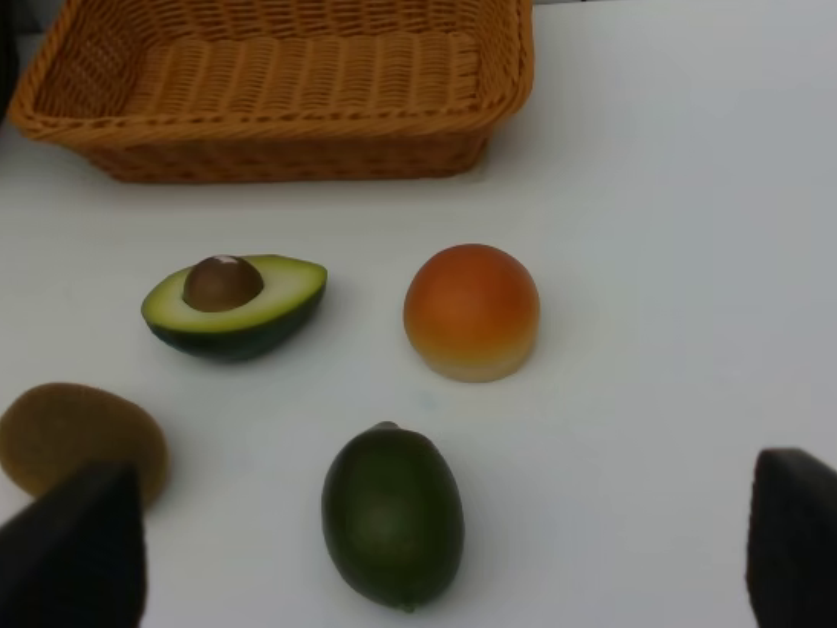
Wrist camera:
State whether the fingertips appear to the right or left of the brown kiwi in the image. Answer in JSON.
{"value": "right"}
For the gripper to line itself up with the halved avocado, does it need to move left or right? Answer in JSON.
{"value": "left"}
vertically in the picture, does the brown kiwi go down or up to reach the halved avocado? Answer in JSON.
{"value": "up"}
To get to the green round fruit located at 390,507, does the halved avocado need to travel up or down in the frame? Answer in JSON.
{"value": "down"}
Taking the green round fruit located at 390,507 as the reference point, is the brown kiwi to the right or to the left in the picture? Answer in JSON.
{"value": "left"}
